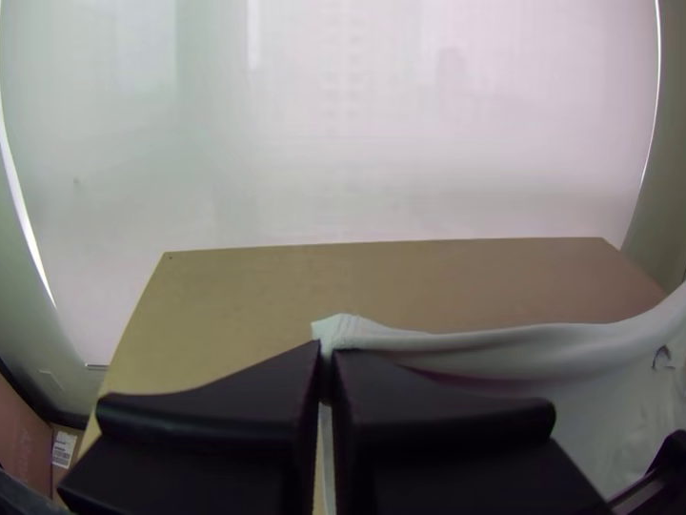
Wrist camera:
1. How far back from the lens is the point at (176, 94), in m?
0.49 m
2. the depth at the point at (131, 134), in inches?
20 in
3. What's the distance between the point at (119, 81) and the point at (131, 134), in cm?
11 cm
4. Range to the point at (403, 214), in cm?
70 cm
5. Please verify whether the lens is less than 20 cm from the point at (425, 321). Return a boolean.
false
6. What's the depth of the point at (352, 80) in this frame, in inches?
21 in
